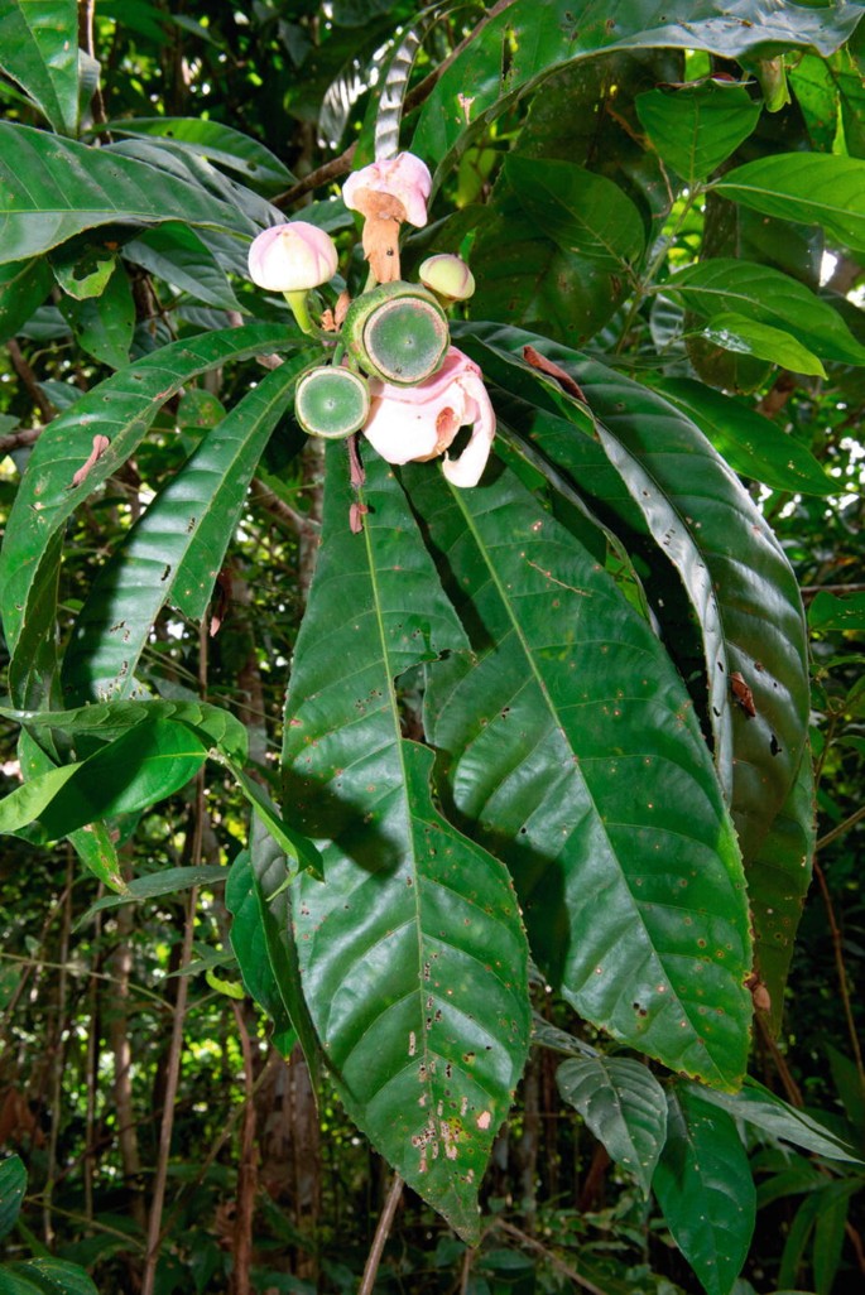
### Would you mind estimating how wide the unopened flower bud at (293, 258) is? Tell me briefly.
Around 38 mm across.

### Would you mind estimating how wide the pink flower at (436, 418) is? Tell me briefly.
Around 55 mm across.

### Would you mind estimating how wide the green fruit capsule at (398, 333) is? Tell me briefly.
Around 44 mm across.

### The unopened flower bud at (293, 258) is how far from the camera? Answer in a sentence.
Its depth is about 578 mm.

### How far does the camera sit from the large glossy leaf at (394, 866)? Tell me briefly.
About 571 mm from the camera.

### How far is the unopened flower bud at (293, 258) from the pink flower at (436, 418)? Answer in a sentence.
It's about 92 mm.

